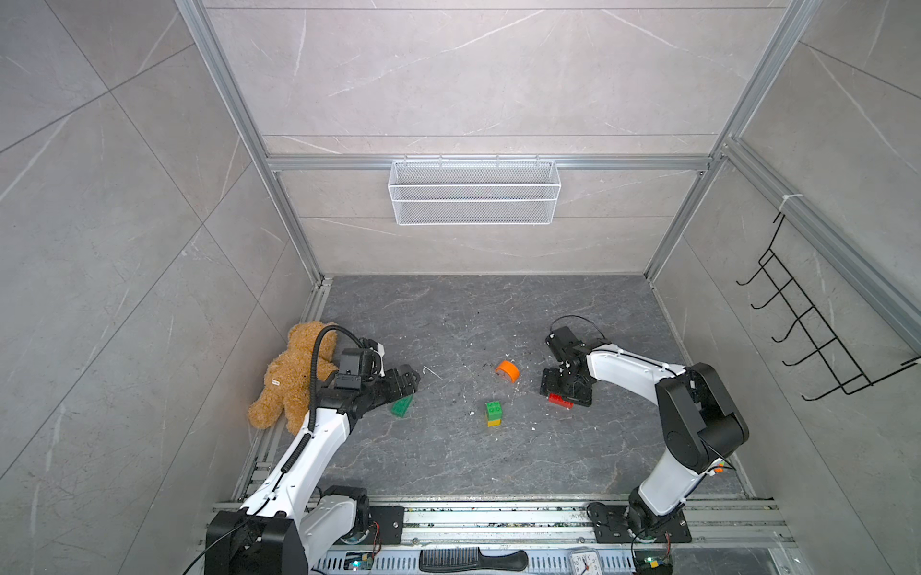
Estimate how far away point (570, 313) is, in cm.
113.6
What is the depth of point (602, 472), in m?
0.826
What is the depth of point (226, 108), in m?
0.811
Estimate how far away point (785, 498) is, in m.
0.768
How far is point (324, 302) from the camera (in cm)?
117.3
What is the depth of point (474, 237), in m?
1.144
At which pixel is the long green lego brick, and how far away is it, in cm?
(400, 407), 90.8 cm
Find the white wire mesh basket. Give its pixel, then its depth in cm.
(419, 198), 95.5 cm
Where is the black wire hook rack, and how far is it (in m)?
(847, 379), 0.594 m
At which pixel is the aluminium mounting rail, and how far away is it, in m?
(736, 523), 0.766 m
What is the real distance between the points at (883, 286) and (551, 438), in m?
0.660
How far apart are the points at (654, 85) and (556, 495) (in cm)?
97.6
